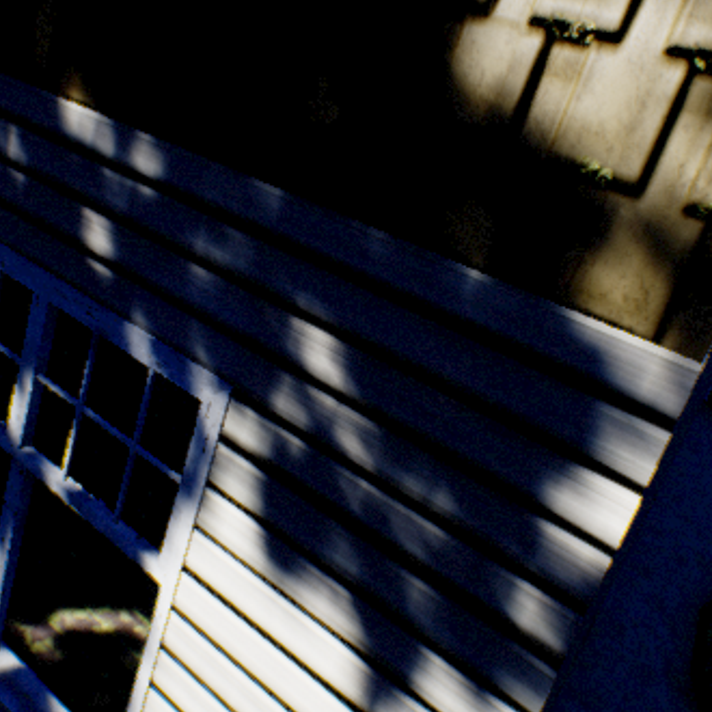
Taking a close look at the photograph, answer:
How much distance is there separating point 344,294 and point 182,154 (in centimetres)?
75

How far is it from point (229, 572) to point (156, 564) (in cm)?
33

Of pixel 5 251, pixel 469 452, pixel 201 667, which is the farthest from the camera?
pixel 5 251

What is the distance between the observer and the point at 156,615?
8.17 ft

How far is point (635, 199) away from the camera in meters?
1.48

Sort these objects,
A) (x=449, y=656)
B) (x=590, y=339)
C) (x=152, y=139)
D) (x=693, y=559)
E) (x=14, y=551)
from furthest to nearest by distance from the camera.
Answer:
(x=693, y=559)
(x=14, y=551)
(x=152, y=139)
(x=449, y=656)
(x=590, y=339)

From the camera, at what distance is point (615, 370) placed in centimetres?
157

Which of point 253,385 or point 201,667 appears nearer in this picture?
point 253,385

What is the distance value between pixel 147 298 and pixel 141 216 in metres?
0.28

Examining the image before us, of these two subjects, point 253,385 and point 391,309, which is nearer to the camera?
point 391,309

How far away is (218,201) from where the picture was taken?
210 centimetres

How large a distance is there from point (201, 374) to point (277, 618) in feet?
2.58

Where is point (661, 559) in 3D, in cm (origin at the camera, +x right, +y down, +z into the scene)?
(351, 230, 818)

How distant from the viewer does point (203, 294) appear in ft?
7.18

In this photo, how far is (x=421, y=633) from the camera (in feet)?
6.36

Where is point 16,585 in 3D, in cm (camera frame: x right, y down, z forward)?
(-237, 158, 498)

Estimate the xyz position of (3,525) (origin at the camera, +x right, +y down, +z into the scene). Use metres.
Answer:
(-1.51, 0.71, 3.03)

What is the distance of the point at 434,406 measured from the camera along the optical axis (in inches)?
71.6

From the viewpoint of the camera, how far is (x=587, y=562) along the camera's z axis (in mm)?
1669

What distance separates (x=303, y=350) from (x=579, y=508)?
0.85m

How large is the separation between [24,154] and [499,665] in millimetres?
2371

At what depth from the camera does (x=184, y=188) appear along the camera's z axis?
7.12ft

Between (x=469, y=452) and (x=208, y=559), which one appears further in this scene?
(x=208, y=559)
